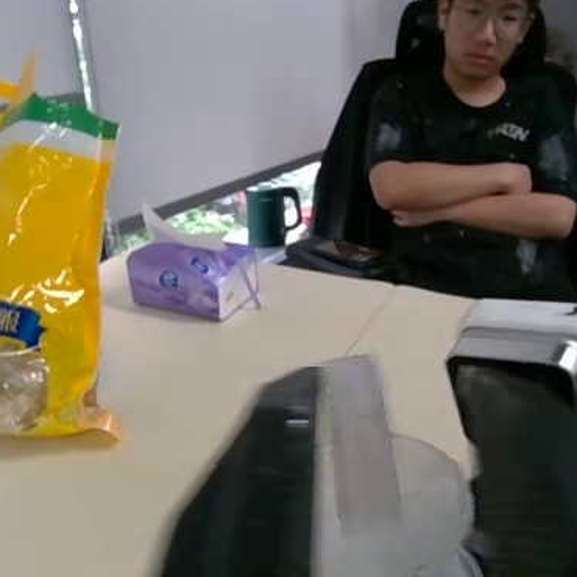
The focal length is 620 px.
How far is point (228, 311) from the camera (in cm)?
69.5
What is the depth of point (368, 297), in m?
0.753
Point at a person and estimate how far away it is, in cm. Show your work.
Location: (481, 136)
Edge pixels: (368, 133), (576, 133)
Span in pixels = 576 − 368 = 208 px
Actual span ≈ 40.4 cm
Distance = focal length × actual span ÷ span in pixels = 620 × 40.4 ÷ 208 = 120.4 cm
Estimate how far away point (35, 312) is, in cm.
45.9
